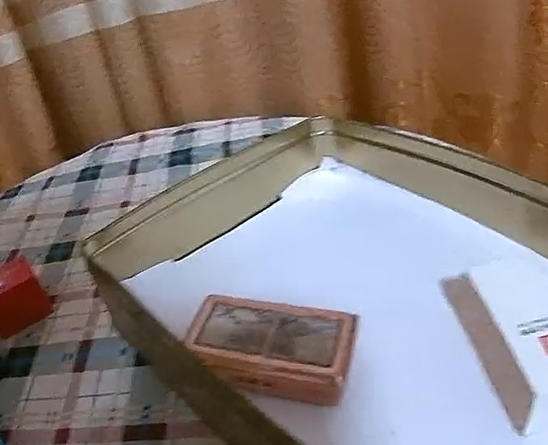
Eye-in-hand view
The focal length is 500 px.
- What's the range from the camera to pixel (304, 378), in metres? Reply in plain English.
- Roughly 0.194 meters from the viewpoint.
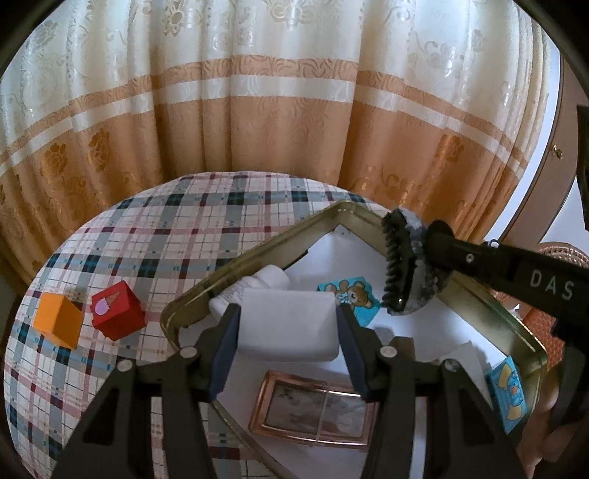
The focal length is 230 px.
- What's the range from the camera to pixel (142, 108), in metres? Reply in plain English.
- Roughly 0.251 meters from the viewpoint.
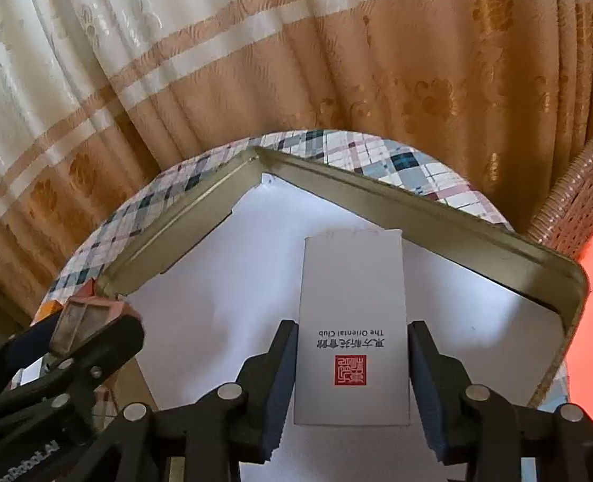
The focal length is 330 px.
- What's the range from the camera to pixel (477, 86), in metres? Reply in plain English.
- Roughly 0.469 meters from the viewpoint.
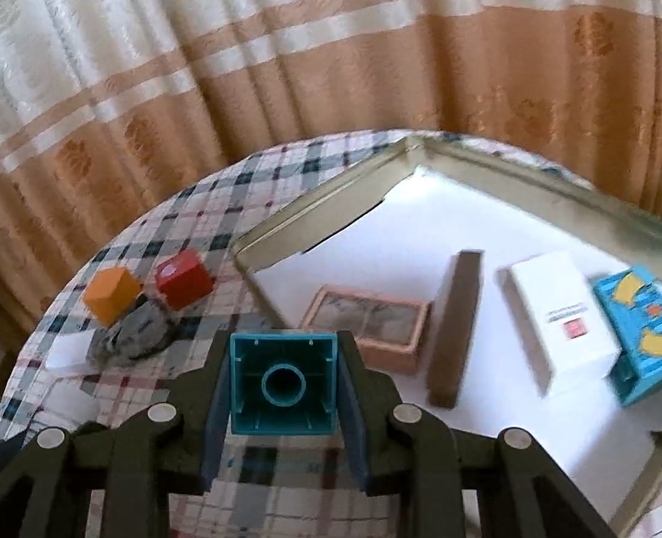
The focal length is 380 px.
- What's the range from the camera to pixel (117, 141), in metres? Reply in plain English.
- Roughly 0.491 meters from the viewpoint.
